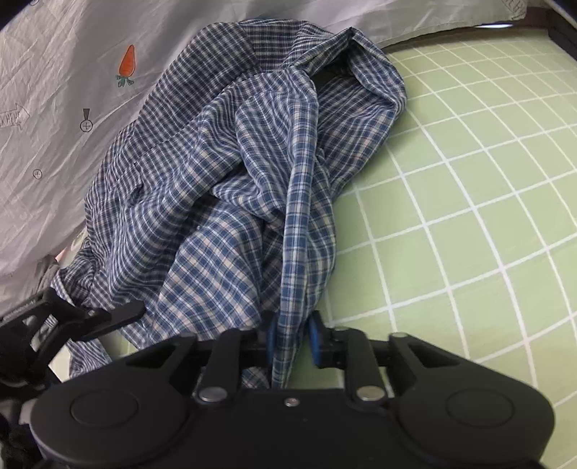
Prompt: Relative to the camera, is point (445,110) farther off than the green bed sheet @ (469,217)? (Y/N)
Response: Y

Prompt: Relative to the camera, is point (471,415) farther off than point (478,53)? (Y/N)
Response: N

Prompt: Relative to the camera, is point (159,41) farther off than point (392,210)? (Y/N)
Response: Y

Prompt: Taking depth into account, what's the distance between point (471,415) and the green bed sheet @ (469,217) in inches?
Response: ~5.5 in

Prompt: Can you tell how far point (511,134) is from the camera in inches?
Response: ~6.0 in

